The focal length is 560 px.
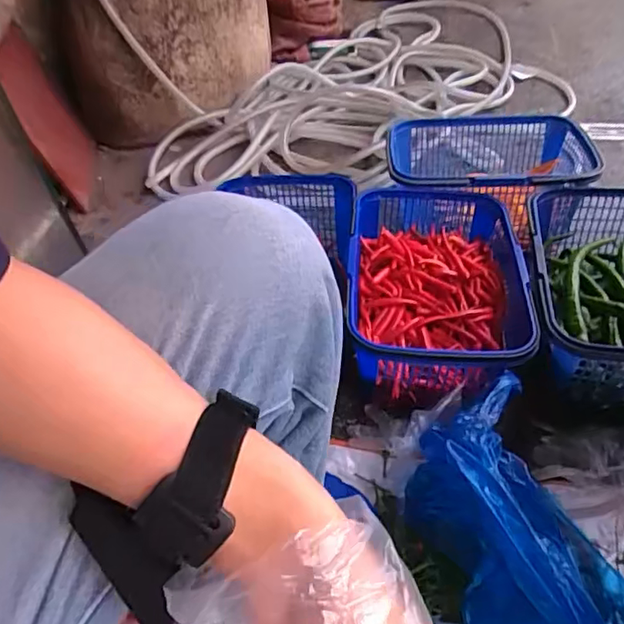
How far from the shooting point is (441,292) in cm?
74.8

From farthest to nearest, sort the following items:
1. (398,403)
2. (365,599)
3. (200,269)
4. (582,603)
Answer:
(398,403)
(582,603)
(200,269)
(365,599)

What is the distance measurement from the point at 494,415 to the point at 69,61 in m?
1.11

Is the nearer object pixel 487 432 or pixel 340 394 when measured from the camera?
pixel 487 432

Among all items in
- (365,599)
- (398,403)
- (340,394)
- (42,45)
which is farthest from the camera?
(42,45)

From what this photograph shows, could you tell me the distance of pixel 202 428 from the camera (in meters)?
0.24

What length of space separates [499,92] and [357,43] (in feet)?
1.30

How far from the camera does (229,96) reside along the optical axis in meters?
1.27

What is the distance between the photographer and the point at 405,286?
2.505ft

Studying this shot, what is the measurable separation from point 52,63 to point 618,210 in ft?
3.70

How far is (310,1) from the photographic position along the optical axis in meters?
1.36

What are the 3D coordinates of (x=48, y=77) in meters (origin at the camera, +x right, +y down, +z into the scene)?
(-0.550, -0.492, 1.227)

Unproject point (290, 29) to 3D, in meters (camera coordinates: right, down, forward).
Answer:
(-0.051, -0.717, 1.448)

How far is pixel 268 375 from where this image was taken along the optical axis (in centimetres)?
30.2

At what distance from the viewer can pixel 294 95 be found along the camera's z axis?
4.279ft

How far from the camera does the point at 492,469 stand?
1.688 ft

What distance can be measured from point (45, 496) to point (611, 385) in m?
0.64

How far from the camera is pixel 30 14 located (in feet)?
3.79

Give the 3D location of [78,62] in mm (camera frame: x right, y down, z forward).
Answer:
(-469, -503, 1179)

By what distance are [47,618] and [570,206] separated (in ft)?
2.69

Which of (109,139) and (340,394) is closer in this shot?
(340,394)

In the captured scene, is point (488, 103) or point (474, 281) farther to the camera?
point (488, 103)

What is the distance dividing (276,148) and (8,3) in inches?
22.95
